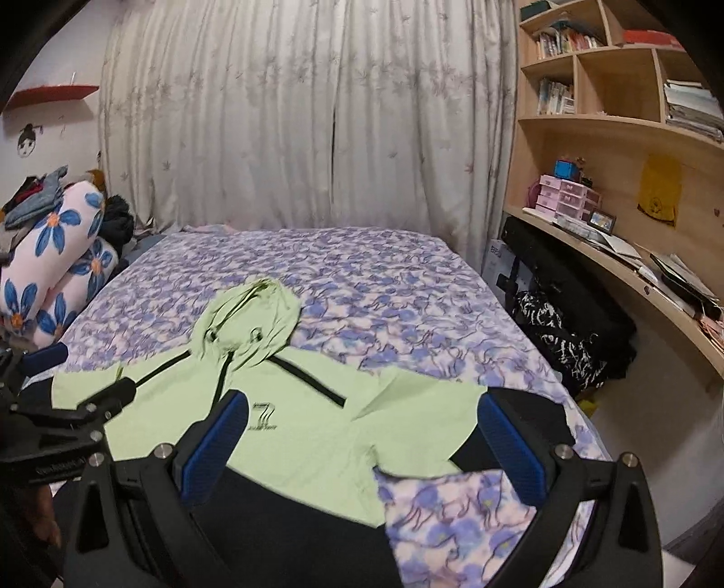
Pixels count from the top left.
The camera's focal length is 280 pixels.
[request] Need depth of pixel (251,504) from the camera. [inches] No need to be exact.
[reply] approx. 11 in
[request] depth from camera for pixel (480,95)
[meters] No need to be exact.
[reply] approx. 0.93 m
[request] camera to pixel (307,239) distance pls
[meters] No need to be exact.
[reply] approx. 1.18 m
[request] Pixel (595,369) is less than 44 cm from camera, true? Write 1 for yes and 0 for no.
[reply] 0
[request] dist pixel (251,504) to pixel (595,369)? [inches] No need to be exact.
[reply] approx. 43 in
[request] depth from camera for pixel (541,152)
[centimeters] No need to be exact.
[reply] approx. 97 cm
